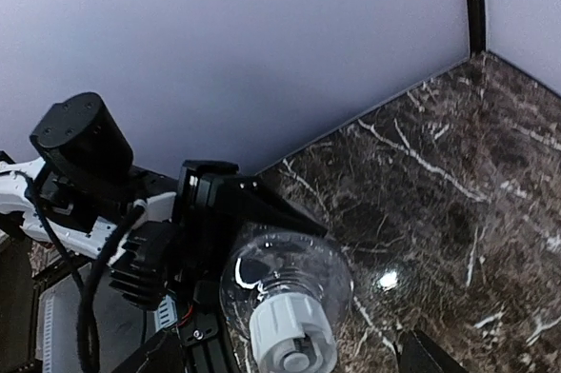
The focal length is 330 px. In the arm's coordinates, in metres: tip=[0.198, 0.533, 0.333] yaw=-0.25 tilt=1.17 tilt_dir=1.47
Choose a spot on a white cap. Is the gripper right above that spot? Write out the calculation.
White cap: pixel (291, 335)
Spot straight below the gripper: (310, 358)
Gap right in the image ≈ -0.004 m
Gap up in the image ≈ 0.007 m
Image right, in the arm's axes = (cos(yaw), sin(yaw)) = (cos(-0.25), sin(-0.25)) = (0.969, -0.247)
Image up, in the arm's axes = (-sin(yaw), cos(yaw)) = (0.247, 0.969)
Move = gap right · image right + gap up · image up = -0.004 · (0.969, -0.247) + 0.007 · (0.247, 0.969) = (-0.002, 0.008) m
New position = tip + move = (0.198, 0.533) + (-0.002, 0.008) = (0.196, 0.541) m
Length of the move = √((-0.002)² + 0.008²) = 0.008 m
Lined up (within 0.02 m)? 0.008 < 0.02, so yes
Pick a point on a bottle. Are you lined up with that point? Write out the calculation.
Bottle: pixel (287, 285)
Spot straight below the gripper: (310, 358)
Gap right in the image ≈ -0.013 m
Gap up in the image ≈ 0.036 m
Image right, in the arm's axes = (cos(yaw), sin(yaw)) = (cos(-0.25), sin(-0.25)) = (0.969, -0.247)
Image up, in the arm's axes = (-sin(yaw), cos(yaw)) = (0.247, 0.969)
Move = gap right · image right + gap up · image up = -0.013 · (0.969, -0.247) + 0.036 · (0.247, 0.969) = (-0.004, 0.038) m
New position = tip + move = (0.198, 0.533) + (-0.004, 0.038) = (0.194, 0.571) m
Length of the move = √((-0.004)² + 0.038²) = 0.038 m
Lined up (within 0.02 m)? 0.038 ≥ 0.02, so no
